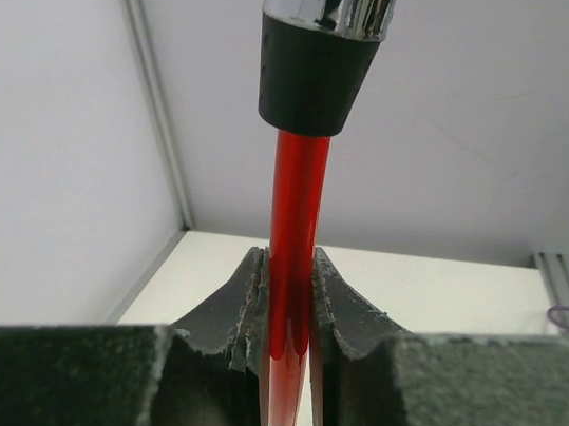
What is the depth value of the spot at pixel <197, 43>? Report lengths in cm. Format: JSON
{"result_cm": 72}
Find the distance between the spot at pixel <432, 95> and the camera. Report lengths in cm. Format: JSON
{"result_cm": 66}
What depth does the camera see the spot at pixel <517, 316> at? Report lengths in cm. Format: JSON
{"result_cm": 65}
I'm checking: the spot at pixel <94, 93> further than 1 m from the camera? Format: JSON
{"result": false}
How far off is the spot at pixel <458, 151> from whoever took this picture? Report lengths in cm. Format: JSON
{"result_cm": 70}
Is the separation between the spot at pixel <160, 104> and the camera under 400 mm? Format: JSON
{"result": false}
